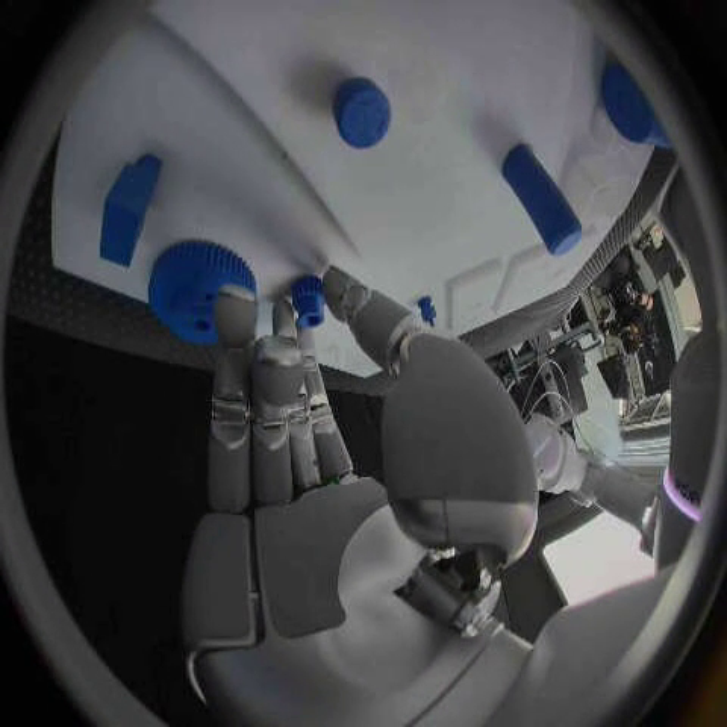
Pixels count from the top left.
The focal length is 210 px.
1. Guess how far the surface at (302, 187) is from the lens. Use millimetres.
About 69 millimetres.
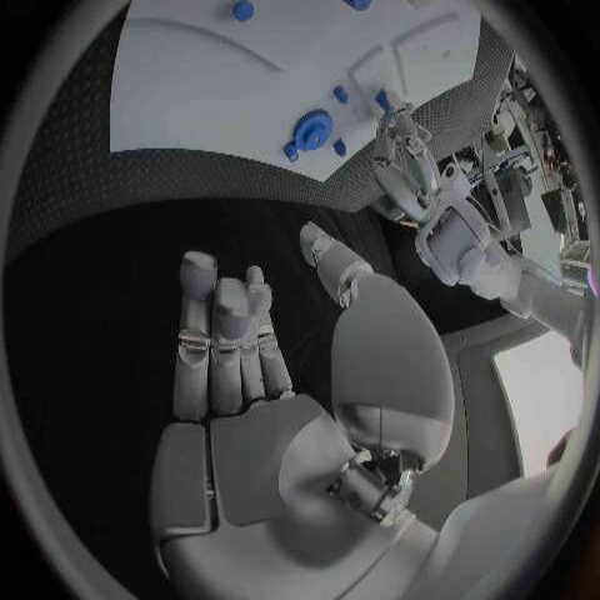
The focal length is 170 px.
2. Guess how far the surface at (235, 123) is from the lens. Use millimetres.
About 148 millimetres.
